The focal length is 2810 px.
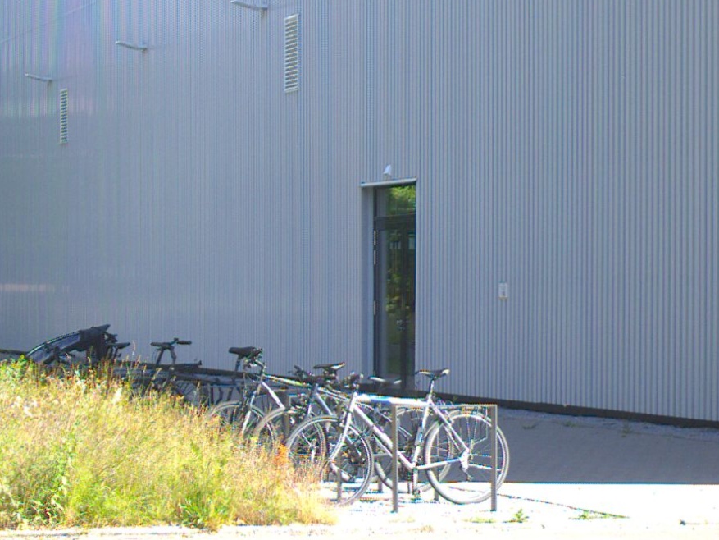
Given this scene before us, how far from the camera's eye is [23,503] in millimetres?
17830

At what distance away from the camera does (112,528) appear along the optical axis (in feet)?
58.0

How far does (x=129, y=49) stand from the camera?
5567 centimetres

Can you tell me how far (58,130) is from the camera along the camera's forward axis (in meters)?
62.0

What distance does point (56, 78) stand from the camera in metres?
62.2

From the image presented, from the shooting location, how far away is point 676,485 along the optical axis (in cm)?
2228

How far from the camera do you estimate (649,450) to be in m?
26.7

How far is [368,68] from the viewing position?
135 ft

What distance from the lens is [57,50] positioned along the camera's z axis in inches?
2447
